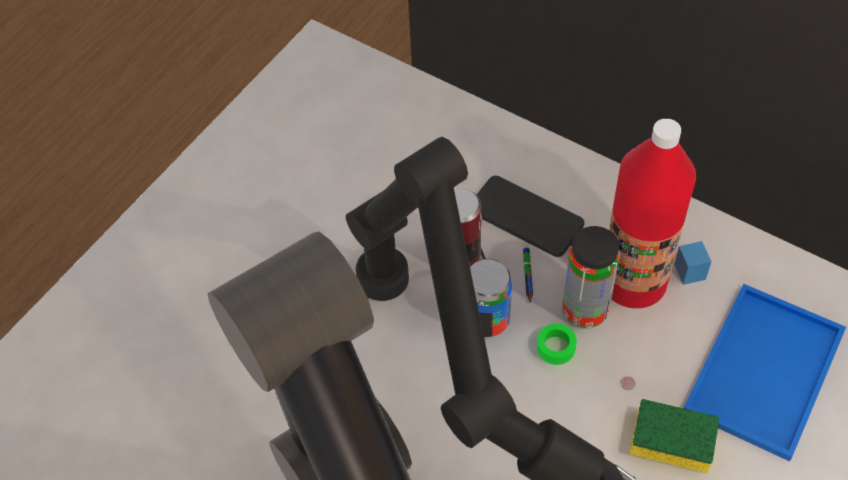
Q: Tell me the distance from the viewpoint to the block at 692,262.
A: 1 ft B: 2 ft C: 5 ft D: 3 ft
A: C: 5 ft
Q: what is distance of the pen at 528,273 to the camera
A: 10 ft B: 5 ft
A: B: 5 ft
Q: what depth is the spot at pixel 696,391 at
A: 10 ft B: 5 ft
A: B: 5 ft
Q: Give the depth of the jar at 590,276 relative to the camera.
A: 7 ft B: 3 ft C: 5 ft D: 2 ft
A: C: 5 ft
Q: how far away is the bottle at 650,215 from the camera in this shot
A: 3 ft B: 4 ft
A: B: 4 ft
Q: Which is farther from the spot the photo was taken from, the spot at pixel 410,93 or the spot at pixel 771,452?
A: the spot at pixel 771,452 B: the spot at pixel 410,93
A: B: the spot at pixel 410,93
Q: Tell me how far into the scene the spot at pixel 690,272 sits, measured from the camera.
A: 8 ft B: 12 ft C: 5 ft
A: C: 5 ft
